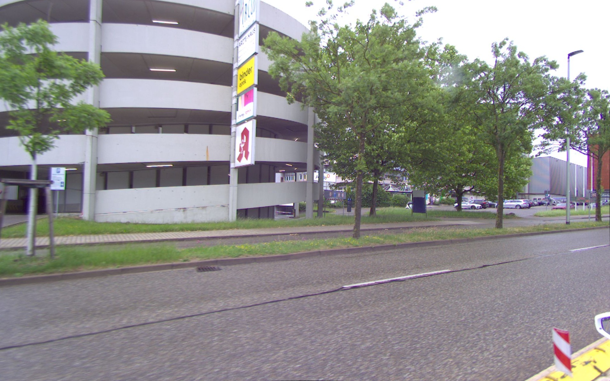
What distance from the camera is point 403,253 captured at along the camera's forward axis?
29.5 ft

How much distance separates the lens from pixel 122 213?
54.7 ft

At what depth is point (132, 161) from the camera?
17.9 metres

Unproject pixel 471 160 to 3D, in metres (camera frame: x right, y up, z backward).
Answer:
(17.23, 3.27, -32.87)

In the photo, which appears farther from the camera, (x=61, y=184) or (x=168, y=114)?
(x=168, y=114)

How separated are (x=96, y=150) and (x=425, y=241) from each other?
16.7m

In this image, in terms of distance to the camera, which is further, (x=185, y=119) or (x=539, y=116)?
(x=185, y=119)

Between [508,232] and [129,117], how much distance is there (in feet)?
71.2

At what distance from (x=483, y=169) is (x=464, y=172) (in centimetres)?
265

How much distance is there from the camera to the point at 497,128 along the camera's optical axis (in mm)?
16173

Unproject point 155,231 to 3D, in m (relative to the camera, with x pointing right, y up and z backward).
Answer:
(-6.67, -1.64, -13.75)

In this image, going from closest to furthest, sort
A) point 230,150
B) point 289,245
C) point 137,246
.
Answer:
point 137,246
point 289,245
point 230,150

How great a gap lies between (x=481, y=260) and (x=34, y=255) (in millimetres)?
10357

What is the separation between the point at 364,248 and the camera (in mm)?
9807

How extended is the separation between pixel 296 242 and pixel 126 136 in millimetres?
12503

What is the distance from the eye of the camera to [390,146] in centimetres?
1856

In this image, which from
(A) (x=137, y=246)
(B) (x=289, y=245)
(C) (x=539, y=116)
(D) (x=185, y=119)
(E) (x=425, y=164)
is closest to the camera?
(A) (x=137, y=246)

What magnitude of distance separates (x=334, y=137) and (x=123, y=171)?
47.4 ft

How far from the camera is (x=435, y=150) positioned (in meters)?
21.1

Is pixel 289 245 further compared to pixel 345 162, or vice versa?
pixel 345 162

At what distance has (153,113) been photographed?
19052 mm

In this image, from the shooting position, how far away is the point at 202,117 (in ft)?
69.8

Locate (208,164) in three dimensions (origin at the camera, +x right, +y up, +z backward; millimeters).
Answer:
(-7139, 1988, -22679)
